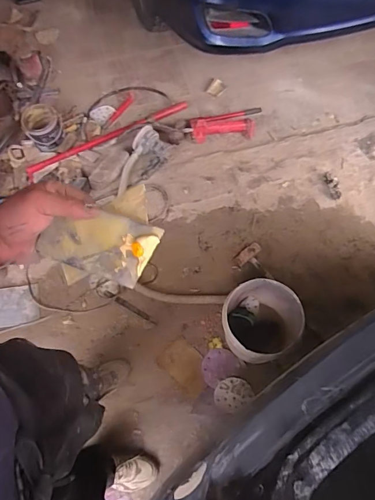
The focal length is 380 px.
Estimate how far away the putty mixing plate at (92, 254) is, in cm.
43.6
